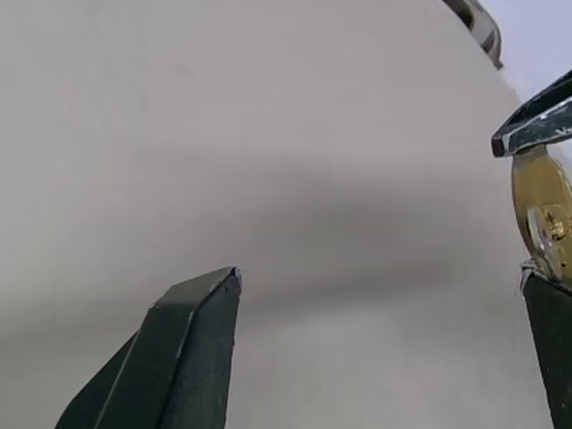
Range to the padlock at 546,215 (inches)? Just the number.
3.8
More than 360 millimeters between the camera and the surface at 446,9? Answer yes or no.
Yes.
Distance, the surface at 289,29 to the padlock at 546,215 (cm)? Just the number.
29.7
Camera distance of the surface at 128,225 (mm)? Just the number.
227
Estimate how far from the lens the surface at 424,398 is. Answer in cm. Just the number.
27.7
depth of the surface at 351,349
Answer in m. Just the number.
0.264
